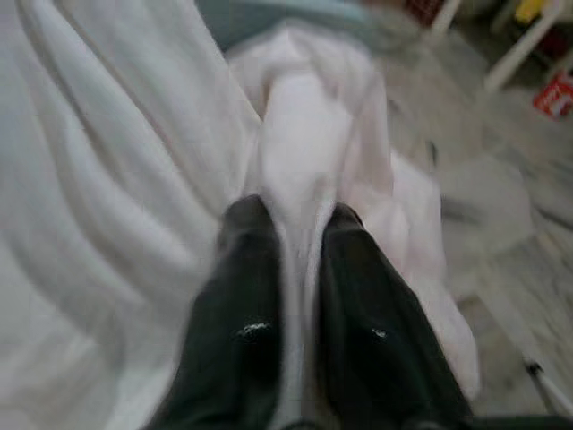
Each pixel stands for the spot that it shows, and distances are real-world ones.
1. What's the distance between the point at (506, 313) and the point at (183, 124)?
I'd say 1.071 m.
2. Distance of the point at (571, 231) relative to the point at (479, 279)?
That's roughly 0.436 m.
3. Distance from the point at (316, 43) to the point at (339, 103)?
I'd say 0.023 m.
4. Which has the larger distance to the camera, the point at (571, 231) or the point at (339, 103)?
The point at (571, 231) is further away.
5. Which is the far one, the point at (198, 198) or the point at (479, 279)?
My answer is the point at (479, 279).
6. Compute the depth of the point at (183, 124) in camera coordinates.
I'd estimate 0.099 m.
